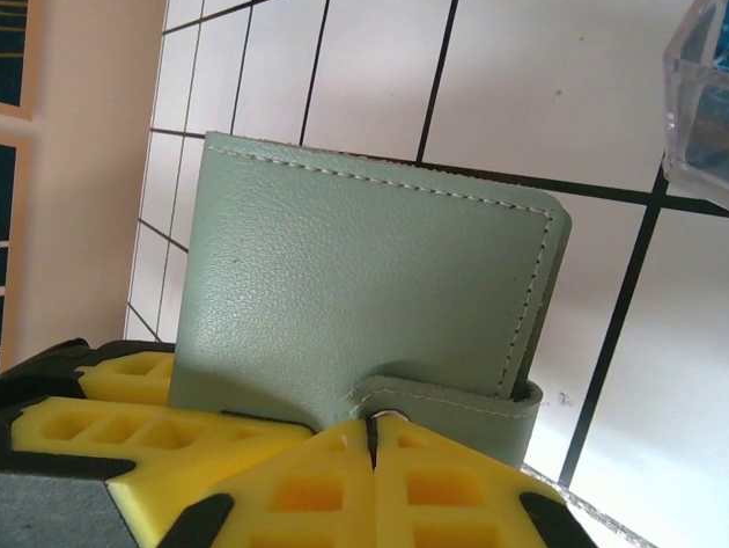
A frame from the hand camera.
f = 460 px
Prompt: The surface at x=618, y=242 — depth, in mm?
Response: The depth is 144 mm.

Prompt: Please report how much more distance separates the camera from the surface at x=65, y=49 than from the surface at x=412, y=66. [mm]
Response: About 279 mm.

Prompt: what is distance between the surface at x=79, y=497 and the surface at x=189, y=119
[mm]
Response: I'd say 398 mm.

